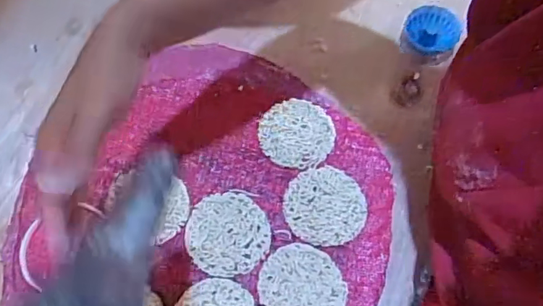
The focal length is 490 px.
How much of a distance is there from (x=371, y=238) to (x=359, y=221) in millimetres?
19

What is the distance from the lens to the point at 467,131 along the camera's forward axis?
1.576 ft

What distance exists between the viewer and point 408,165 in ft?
1.693

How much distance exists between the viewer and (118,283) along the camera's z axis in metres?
0.222

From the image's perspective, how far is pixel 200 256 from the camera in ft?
1.525

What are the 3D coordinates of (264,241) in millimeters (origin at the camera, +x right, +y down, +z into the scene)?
(-7, 85, 477)

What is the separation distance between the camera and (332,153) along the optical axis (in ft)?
1.695

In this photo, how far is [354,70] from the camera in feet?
1.845

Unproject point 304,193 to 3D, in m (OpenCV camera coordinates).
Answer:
(0.033, 0.041, 0.493)

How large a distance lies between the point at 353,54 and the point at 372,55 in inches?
0.83

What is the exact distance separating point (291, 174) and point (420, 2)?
277 millimetres

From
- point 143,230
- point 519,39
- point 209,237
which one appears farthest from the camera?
point 209,237

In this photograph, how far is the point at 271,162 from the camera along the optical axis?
0.513 meters

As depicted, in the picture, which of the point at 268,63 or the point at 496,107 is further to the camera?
the point at 268,63

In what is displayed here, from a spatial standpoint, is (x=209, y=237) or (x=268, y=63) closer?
(x=209, y=237)

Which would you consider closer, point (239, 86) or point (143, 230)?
point (143, 230)

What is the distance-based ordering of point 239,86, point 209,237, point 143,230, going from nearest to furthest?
point 143,230 → point 209,237 → point 239,86

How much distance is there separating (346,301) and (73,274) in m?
0.294

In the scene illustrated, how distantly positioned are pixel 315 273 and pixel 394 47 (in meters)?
0.277

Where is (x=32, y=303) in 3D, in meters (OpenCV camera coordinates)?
(-0.098, 0.062, 0.199)

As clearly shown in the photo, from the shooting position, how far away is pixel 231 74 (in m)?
0.550

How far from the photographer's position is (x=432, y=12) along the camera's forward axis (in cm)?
57.1

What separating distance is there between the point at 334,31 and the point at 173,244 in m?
0.308
